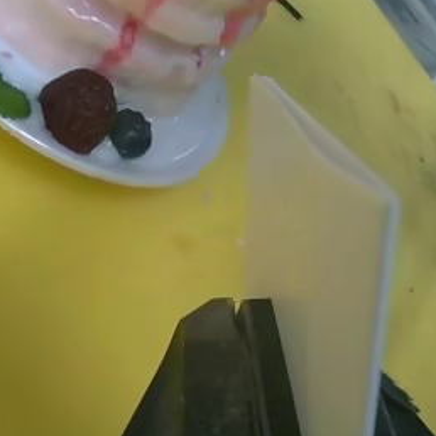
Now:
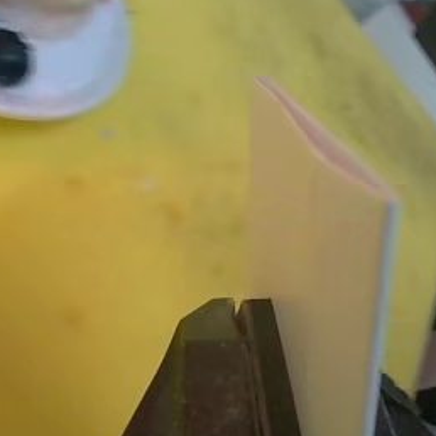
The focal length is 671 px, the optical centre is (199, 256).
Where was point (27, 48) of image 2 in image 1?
[148, 126]
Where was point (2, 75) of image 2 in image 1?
[124, 149]
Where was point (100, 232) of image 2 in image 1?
[206, 286]
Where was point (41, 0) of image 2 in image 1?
[160, 85]
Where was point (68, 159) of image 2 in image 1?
[177, 220]
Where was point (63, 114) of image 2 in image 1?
[175, 181]
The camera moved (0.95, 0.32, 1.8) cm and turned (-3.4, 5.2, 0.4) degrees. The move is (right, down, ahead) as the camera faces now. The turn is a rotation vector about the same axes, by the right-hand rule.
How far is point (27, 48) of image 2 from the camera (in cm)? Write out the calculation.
Match in image 1: (148, 126)
Lens distortion: small
Without the rotation = (148, 126) rotated by (3.4, -5.2, -0.4) degrees = (84, 83)
Disparity in x = 84 - 27 = 57 px
Pixels from centre = 84 - 199 = -115 px
Depth = (focal length × move right - pixels from centre × move ahead) / disparity = (671 × 0.95 - (-115) × 1.8) / 57 = (637.45 - (-207)) / 57 = 844.45 / 57 = 14.8 cm
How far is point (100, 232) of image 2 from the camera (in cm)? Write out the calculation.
Match in image 1: (206, 286)
Lens distortion: small
Without the rotation = (206, 286) rotated by (3.4, -5.2, -0.4) degrees = (145, 246)
Disparity in x = 145 - 100 = 45 px
Pixels from centre = 145 - 199 = -54 px
Depth = (focal length × move right - pixels from centre × move ahead) / disparity = (671 × 0.95 - (-54) × 1.8) / 45 = (637.45 - (-97.2)) / 45 = 734.65 / 45 = 16.3 cm
